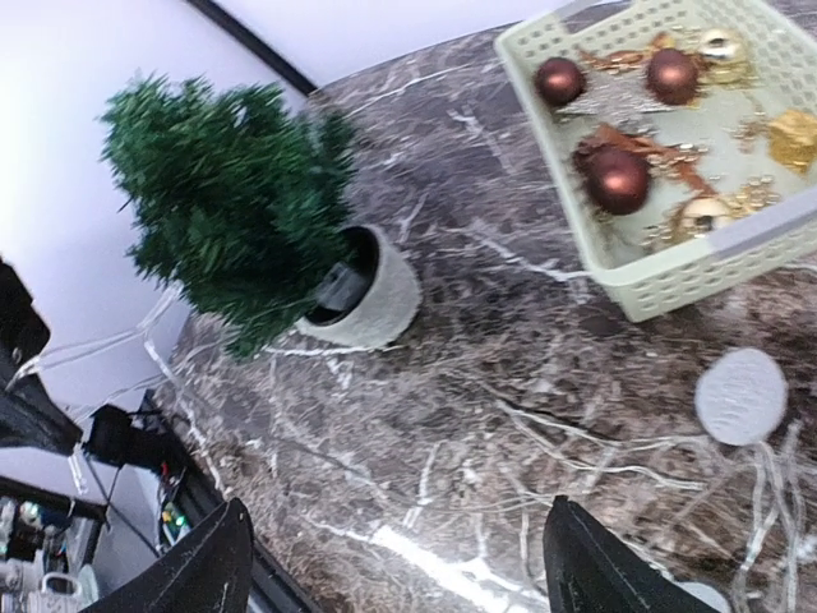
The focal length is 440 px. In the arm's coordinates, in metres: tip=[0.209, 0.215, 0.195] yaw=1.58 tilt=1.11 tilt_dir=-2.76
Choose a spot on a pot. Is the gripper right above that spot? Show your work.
Pot: at (384, 300)
Spot straight below the gripper: (588, 523)
Error right in the image: about -0.124 m
Error up in the image: about 0.182 m
Image right, in the arm's axes = (cos(yaw), sin(yaw)) = (cos(1.58), sin(1.58)) = (-0.009, 1.000)
Image up, in the arm's axes = (-sin(yaw), cos(yaw)) = (-1.000, -0.009)
Move = error right * image right + error up * image up = -0.124 * (-0.009, 1.000) + 0.182 * (-1.000, -0.009) = (-0.181, -0.126) m
New position = tip + move = (0.209, 0.215) + (-0.181, -0.126) = (0.028, 0.089) m
Distance to move = sqrt((-0.181)^2 + (-0.126)^2) = 0.221 m
Lined up (within 0.02 m)? 0.221 >= 0.02, so no
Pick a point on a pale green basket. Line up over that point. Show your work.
Pale green basket: at (526, 41)
Spot straight below the gripper: (588, 523)
Error right in the image: about 0.060 m (measured in the arm's xy plane; from this camera angle, the point appears left of the landing spot)
Error up in the image: about 0.387 m
Image right, in the arm's axes = (cos(yaw), sin(yaw)) = (cos(1.58), sin(1.58)) = (-0.009, 1.000)
Image up, in the arm's axes = (-sin(yaw), cos(yaw)) = (-1.000, -0.009)
Move = error right * image right + error up * image up = 0.060 * (-0.009, 1.000) + 0.387 * (-1.000, -0.009) = (-0.388, 0.057) m
New position = tip + move = (0.209, 0.215) + (-0.388, 0.057) = (-0.179, 0.272) m
Distance to move = sqrt((-0.388)^2 + 0.057^2) = 0.392 m
Lined up to begin with (within 0.02 m)? 0.392 >= 0.02, so no
